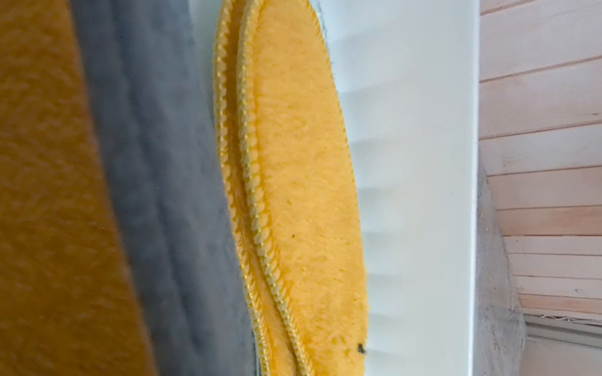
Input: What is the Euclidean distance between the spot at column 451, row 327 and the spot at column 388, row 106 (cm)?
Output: 10.7 cm
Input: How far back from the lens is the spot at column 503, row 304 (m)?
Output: 0.617 m
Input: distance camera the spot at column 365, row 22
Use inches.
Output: 8.5 in
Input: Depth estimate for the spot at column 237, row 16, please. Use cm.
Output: 15.4 cm
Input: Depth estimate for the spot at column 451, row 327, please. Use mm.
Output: 227 mm
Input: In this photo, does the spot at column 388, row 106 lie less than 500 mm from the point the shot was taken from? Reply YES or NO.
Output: YES
